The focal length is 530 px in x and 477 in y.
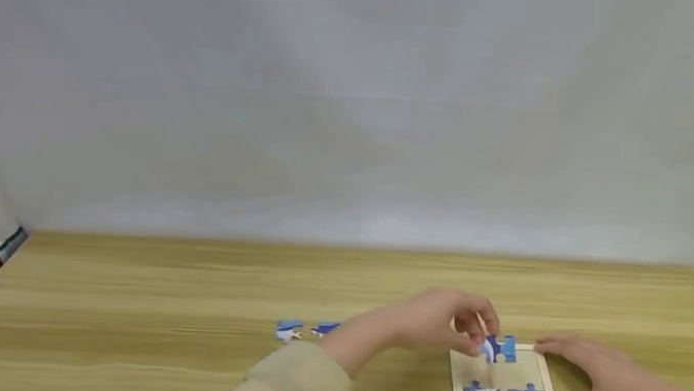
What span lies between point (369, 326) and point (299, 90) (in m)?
0.353

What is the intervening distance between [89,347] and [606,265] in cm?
65.4

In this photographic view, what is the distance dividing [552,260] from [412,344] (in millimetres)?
332

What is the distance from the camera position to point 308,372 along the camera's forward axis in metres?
0.382

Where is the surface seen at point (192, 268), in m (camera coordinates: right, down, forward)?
(-0.201, 0.108, 0.708)

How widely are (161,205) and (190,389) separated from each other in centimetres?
30.5

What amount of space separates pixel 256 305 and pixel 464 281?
26.5 cm

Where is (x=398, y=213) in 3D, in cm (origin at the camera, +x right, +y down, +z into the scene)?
(7.2, 2.7, 72.1)

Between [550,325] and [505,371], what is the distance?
0.311 ft

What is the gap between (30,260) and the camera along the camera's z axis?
2.342ft

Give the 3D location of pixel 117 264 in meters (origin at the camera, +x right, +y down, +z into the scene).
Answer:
(-0.295, 0.102, 0.711)

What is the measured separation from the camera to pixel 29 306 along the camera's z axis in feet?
2.132

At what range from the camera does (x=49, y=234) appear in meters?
0.760

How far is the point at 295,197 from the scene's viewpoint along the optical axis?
2.376 ft

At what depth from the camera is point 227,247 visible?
74.5cm

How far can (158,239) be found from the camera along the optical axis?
0.761 metres

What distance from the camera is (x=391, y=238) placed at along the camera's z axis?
73.5cm

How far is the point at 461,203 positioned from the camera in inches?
27.86
